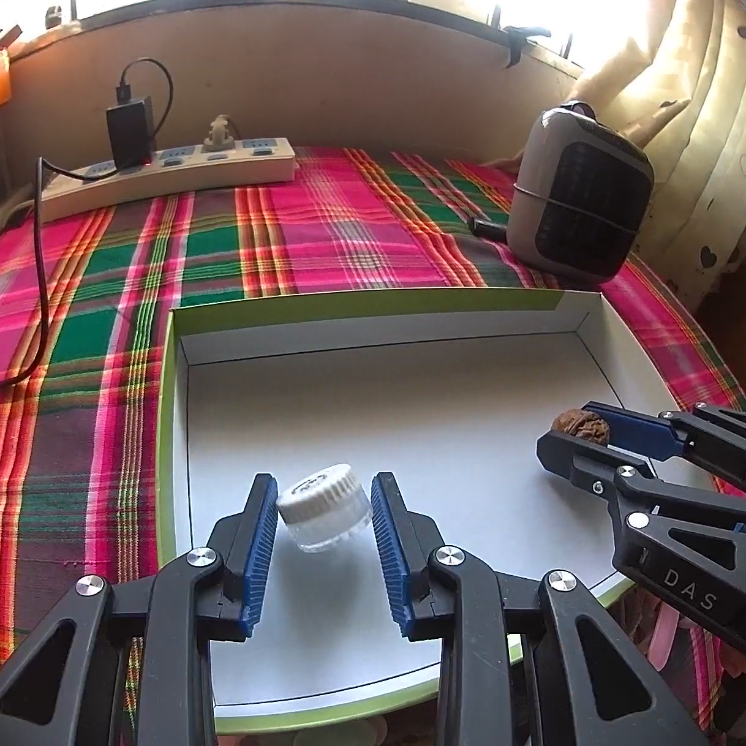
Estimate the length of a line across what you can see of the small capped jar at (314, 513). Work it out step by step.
Real size: about 2.6 cm
Edges: (286, 528), (364, 489)
Size in pixels = sqrt((364 - 286)^2 + (528 - 489)^2) = 87 px
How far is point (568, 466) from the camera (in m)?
0.13
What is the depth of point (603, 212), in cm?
19.6
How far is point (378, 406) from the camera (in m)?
0.16
